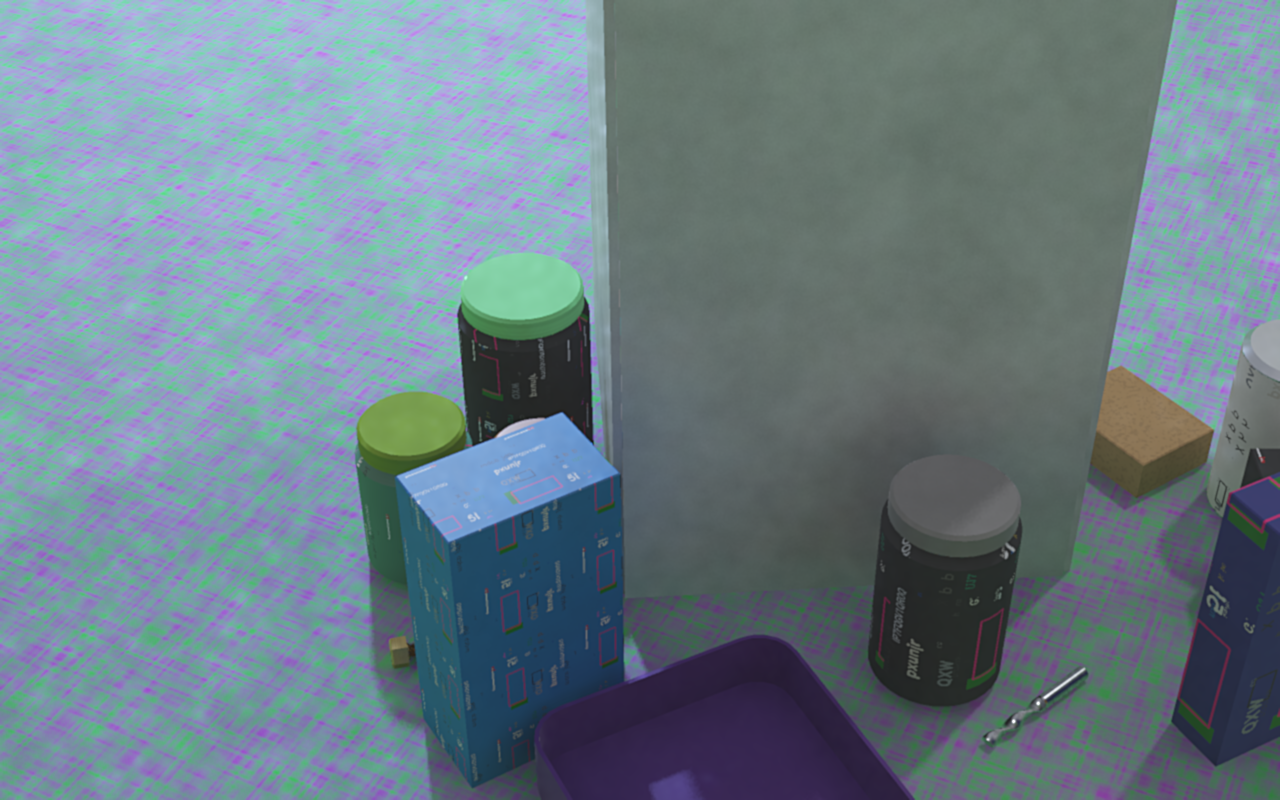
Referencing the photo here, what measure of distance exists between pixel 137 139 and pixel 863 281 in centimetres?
78.1

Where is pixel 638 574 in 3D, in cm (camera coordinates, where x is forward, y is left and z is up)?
(107.4, 0.1, -10.2)

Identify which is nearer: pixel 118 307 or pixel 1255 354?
pixel 1255 354

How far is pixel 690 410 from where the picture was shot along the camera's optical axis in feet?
3.282

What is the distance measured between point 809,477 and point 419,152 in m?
0.583

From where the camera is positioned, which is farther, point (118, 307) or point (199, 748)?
point (118, 307)

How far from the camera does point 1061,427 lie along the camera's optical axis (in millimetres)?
1025

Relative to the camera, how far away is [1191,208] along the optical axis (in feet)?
4.641

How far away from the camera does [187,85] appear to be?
158.0cm

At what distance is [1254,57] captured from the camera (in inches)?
63.19

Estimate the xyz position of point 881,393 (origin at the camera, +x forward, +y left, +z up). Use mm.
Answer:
(1002, -132, 4)

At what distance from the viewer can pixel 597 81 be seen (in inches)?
38.78

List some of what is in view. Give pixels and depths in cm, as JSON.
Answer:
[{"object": "box", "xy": [1145, 435], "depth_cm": 115.5}, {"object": "jar", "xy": [944, 580], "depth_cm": 95.0}]

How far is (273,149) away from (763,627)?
2.160 feet

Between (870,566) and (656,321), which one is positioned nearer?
(656,321)

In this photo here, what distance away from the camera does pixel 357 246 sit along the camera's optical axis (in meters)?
1.382

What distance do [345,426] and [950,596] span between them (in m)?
0.447

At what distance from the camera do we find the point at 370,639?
106.0 centimetres
